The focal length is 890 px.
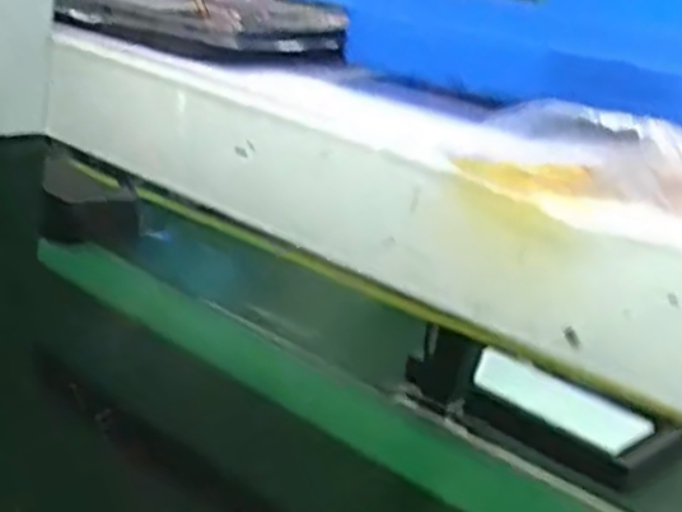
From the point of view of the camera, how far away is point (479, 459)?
1125 millimetres

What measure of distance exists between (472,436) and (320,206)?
0.82m

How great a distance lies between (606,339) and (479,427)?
2.764 feet

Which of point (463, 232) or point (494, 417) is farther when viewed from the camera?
point (494, 417)

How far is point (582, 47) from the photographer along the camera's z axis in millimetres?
396

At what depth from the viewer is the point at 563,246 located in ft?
0.99

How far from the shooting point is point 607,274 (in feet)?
0.98

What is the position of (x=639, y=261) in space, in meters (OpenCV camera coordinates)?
(0.089, 0.003, 0.295)

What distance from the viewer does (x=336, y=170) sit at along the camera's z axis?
35.9cm

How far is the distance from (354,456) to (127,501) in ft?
1.00

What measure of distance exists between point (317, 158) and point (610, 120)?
0.346 feet

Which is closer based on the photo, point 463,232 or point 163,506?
point 463,232

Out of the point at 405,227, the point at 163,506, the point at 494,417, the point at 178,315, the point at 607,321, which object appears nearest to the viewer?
the point at 607,321

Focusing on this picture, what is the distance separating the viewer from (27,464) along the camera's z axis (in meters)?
0.85

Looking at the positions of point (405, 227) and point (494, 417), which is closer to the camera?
point (405, 227)

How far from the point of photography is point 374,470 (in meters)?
1.06

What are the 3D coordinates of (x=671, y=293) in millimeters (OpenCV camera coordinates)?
(98, 13, 295)

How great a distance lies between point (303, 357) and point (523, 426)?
0.32m

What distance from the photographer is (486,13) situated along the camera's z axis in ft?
1.32

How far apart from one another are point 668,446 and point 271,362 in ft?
1.69

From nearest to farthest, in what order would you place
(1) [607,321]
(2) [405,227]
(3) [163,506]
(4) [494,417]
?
(1) [607,321]
(2) [405,227]
(3) [163,506]
(4) [494,417]

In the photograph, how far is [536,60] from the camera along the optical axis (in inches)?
16.08
